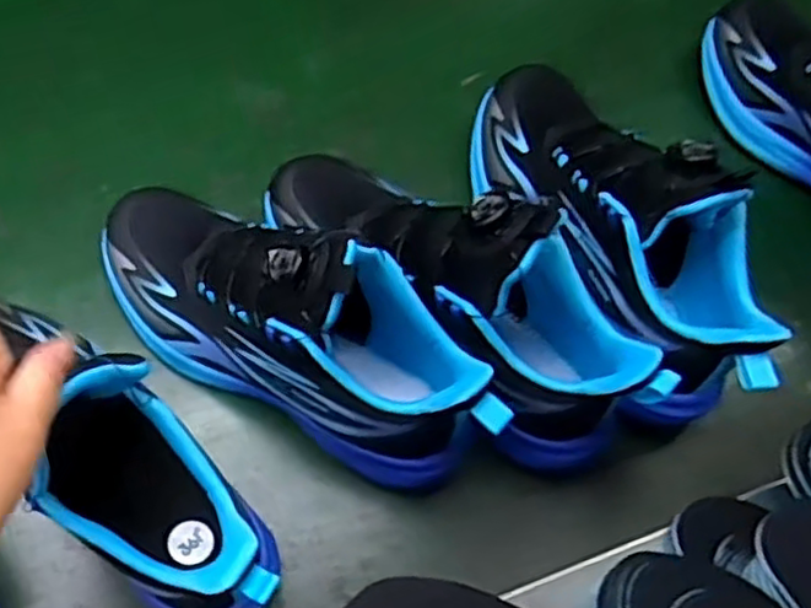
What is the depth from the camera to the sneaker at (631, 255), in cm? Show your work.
Edges: (529, 63), (752, 389)
True size across the line of sight ≈ 25.9 cm
Size in the image = √((752 - 529)² + (389 - 63)²) = 395 px
Focal length ≈ 830 px
Distance from the camera = focal length × true size / size in the image = 830 × 25.9 / 395 = 54.4 cm
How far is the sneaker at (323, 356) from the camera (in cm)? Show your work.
Edges: (114, 204), (494, 416)
True size across the line of sight ≈ 26.7 cm
Size in the image = √((494 - 114)² + (416 - 204)²) = 435 px
Distance from the camera = focal length × true size / size in the image = 830 × 26.7 / 435 = 50.9 cm
